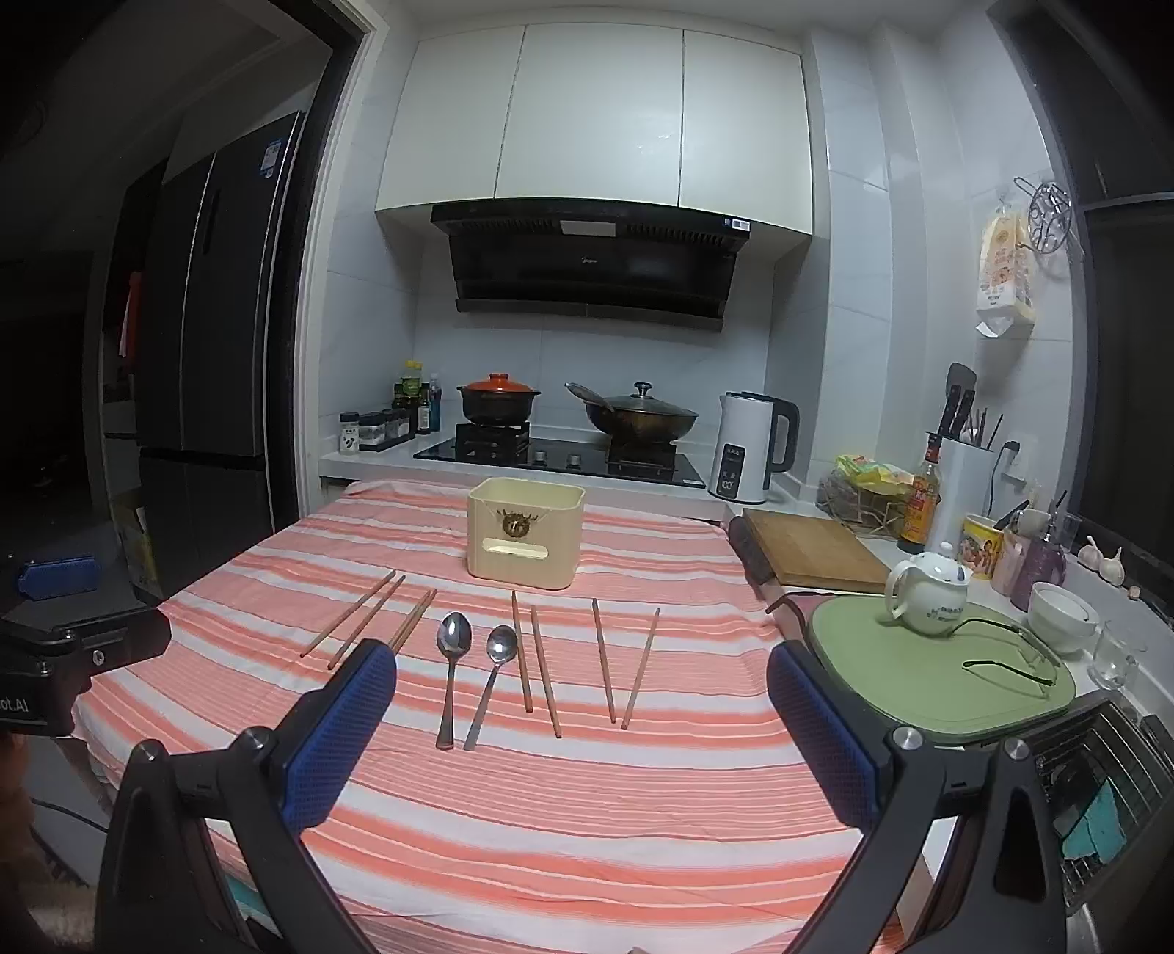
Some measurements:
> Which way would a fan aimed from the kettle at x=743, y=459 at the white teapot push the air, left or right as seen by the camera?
right
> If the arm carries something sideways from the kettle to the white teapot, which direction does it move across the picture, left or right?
right
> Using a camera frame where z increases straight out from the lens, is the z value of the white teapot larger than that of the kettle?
no
